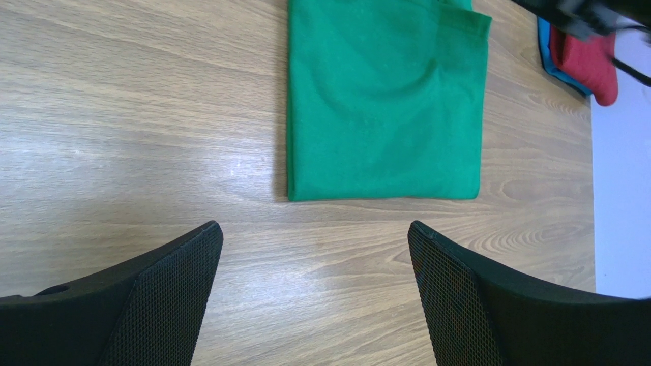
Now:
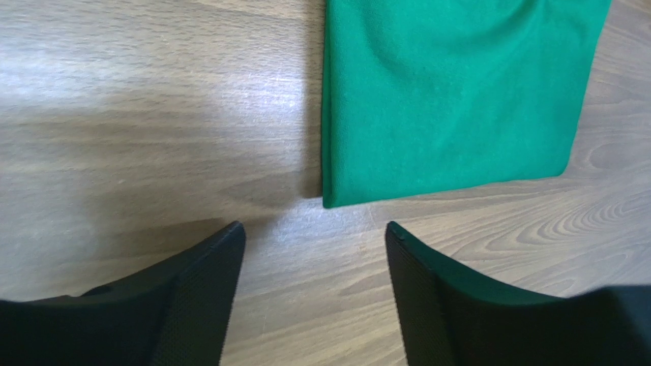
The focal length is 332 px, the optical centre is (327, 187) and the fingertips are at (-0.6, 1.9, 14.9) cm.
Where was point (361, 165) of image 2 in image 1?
[314, 169]
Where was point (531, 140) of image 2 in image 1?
[441, 163]
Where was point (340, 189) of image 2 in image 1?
[299, 185]
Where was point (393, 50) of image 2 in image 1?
[333, 95]
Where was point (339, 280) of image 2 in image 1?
[301, 265]
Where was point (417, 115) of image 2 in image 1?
[354, 139]
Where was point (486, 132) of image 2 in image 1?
[406, 154]
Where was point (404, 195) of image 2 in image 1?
[348, 196]
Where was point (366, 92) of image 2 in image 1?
[316, 121]
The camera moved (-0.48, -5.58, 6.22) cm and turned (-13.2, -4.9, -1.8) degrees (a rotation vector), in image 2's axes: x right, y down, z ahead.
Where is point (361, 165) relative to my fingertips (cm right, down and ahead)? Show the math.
In image 1: (314, 169)
Lens distortion: small
Without the rotation = (314, 169) rotated by (13.2, 4.9, 1.8) degrees = (344, 90)
Parallax in y = 90 - 165 = -75 px
Pixels from centre = 90 - 187 = -97 px
Depth = (focal length * move down - pixels from centre * move ahead) / parallax = (332 * (-5.58) - (-97) * 6.22) / (-75) = (-1852.56 - (-603.34)) / (-75) = -1249.22 / (-75) = 16.7 cm
Right of the camera = (x - centre x) * depth / focal length = (361 - 327) * 16.7 / 332 = 1.7 cm
Down from the camera = (y - centre y) * depth / focal length = (165 - 187) * 16.7 / 332 = -1.1 cm
From the fingertips = (right, down, depth) - fingertips = (1.7, -1.1, 16.7) - (-0.6, 1.9, 14.9) = (2.3, -3.0, 1.8) cm
Between the fingers? no
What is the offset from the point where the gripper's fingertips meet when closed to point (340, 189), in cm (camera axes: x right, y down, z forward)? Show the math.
In image 1: (299, 185)
Lens distortion: small
Without the rotation = (299, 185) rotated by (13.2, 4.9, 1.8) degrees = (328, 107)
Parallax in y = 107 - 189 = -82 px
Pixels from centre = 107 - 187 = -80 px
Depth = (focal length * move down - pixels from centre * move ahead) / parallax = (332 * (-5.58) - (-80) * 6.22) / (-82) = (-1852.56 - (-497.6)) / (-82) = -1354.96 / (-82) = 16.5 cm
Right of the camera = (x - centre x) * depth / focal length = (340 - 327) * 16.5 / 332 = 0.6 cm
Down from the camera = (y - centre y) * depth / focal length = (189 - 187) * 16.5 / 332 = 0.1 cm
From the fingertips = (right, down, depth) - fingertips = (0.6, 0.1, 16.5) - (-0.6, 1.9, 14.9) = (1.2, -1.8, 1.6) cm
Between the fingers? no
